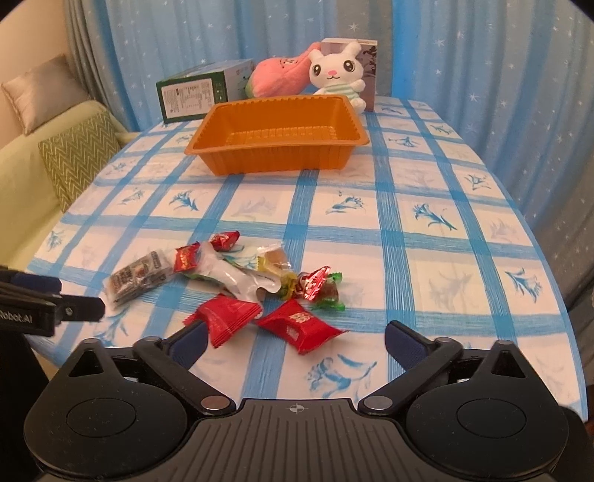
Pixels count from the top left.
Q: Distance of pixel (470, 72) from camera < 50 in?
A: yes
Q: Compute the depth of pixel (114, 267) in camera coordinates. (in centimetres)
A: approx. 30.4 cm
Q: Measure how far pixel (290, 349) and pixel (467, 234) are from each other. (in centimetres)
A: approx. 26.5 cm
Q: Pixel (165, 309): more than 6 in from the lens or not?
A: yes
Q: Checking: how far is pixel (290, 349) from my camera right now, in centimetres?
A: approx. 23.0 cm
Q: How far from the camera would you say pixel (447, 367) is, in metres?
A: approx. 0.069 m
